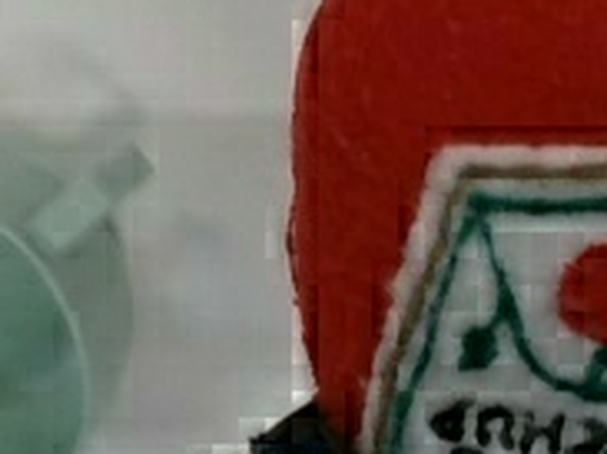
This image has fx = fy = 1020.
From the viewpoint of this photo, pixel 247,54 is 31.9 cm away.
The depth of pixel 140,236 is 31.7 cm.
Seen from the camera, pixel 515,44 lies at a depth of 10.8 cm.
